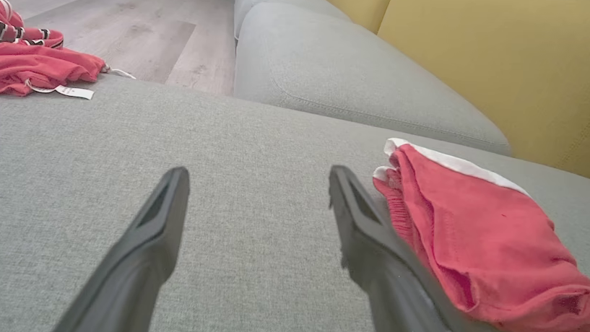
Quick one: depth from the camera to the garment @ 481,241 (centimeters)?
26.3 cm.

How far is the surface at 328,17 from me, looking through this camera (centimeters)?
141.2 cm.

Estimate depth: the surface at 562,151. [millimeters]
754 mm.

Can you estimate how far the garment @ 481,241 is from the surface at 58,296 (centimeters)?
26.9 cm.

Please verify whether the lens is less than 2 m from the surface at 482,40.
Yes.

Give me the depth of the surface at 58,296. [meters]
0.171 m.

